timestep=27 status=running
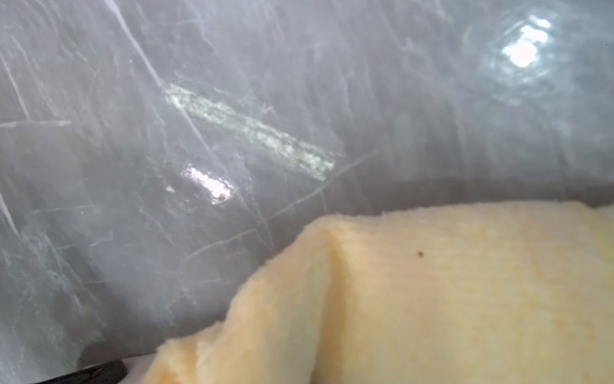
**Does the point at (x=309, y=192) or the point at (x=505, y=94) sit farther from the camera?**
The point at (x=309, y=192).

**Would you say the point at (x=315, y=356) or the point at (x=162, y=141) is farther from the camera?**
The point at (x=162, y=141).

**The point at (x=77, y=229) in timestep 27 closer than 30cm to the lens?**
Yes.

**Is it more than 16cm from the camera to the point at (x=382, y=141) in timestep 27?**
No.

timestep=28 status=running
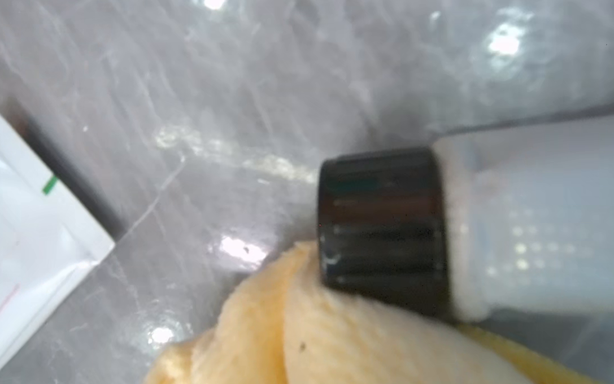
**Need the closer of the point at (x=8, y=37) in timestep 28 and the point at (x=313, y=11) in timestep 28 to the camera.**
The point at (x=313, y=11) in timestep 28.

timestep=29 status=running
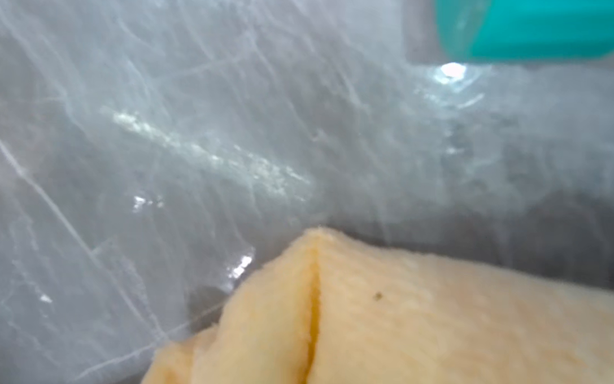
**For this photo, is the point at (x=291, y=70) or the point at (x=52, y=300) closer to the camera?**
The point at (x=291, y=70).

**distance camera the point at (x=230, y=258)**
9.1cm.

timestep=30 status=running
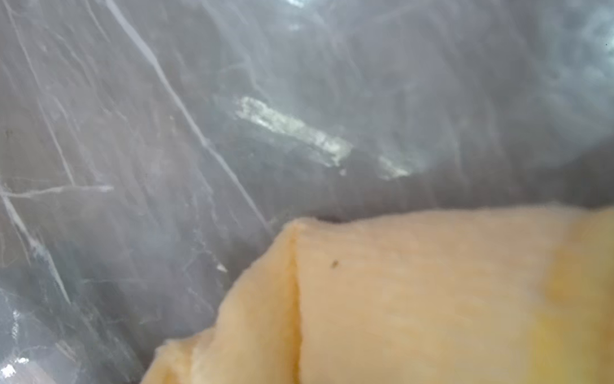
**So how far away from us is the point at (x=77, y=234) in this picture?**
13.5cm.

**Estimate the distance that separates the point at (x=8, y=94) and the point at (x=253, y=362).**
13.1cm.

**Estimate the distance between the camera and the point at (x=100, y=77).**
10.9cm.

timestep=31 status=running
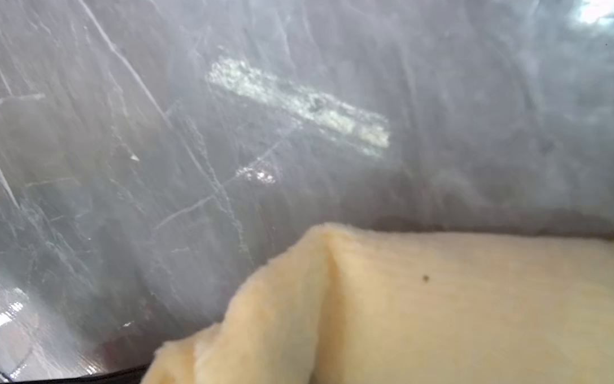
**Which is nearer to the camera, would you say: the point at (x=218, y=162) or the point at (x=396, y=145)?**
The point at (x=396, y=145).

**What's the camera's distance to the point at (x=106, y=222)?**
14.7cm.

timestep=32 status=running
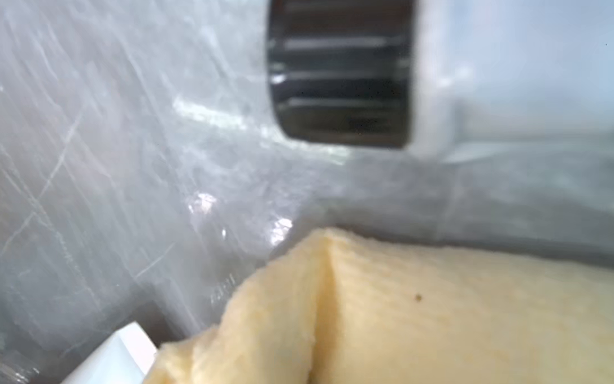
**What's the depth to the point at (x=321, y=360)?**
8.0cm.

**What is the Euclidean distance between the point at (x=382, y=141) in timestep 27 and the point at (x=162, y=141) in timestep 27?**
7.3cm.

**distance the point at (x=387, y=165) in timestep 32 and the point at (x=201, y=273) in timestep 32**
6.0cm.

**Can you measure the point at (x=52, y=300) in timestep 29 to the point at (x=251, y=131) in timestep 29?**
7.4cm.

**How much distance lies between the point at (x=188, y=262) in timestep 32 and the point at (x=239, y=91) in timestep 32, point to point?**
4.9cm.

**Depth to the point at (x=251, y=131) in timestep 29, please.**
8.3cm.

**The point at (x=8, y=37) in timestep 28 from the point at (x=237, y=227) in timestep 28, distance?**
8.1cm.

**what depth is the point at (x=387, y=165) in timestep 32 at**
8.0cm.

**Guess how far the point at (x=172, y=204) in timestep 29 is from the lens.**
8.9cm.

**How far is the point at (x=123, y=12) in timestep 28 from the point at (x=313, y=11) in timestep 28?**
4.8cm.

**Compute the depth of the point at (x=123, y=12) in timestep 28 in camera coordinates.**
9.0cm.

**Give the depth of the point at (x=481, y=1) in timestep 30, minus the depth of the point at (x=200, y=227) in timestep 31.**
-6.2cm.

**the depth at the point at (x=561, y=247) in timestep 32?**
7.5cm.

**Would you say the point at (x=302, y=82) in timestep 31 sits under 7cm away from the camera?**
No.

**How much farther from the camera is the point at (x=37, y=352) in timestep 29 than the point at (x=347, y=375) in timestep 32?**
3.0cm.

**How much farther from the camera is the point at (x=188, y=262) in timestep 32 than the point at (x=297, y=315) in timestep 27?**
2.6cm.

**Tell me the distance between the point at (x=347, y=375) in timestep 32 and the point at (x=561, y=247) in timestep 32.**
4.7cm.

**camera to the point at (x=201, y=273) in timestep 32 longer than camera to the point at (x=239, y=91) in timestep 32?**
Yes.

